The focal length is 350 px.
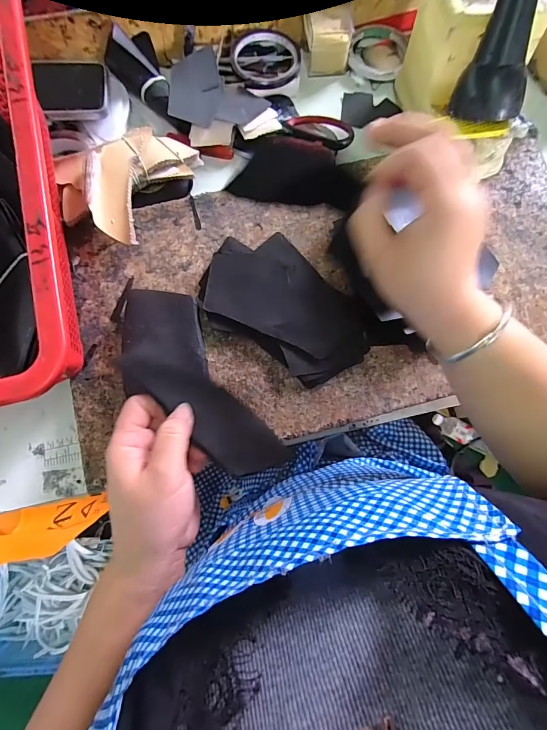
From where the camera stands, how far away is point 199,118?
1.419 ft

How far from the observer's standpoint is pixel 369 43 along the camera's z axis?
48.7cm

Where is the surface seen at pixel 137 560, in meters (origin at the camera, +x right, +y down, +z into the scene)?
(-0.085, 0.122, 0.221)

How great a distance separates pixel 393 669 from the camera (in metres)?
0.14

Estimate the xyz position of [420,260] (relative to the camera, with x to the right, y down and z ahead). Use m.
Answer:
(0.093, -0.066, 0.224)

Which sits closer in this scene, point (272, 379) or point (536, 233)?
point (272, 379)

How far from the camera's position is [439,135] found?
0.21 m

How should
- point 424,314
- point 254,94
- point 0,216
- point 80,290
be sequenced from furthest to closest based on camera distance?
point 254,94
point 80,290
point 0,216
point 424,314

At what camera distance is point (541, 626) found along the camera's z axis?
12.7 centimetres

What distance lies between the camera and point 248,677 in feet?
0.49

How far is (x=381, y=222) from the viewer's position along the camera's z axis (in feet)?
0.73

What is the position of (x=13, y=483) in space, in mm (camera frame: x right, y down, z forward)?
(-272, 124, 370)

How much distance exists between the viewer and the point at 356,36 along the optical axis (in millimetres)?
486

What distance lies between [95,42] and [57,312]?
0.41 meters

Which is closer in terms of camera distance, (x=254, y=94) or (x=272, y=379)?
(x=272, y=379)

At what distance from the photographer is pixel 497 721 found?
12.3 centimetres

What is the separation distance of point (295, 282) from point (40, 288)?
22.9 centimetres

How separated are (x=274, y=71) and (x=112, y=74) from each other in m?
0.21

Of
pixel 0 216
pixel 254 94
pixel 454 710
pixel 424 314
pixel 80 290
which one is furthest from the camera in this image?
pixel 254 94

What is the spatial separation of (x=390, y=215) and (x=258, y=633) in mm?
241

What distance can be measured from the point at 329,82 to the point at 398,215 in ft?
1.32

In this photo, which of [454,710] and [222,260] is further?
[222,260]
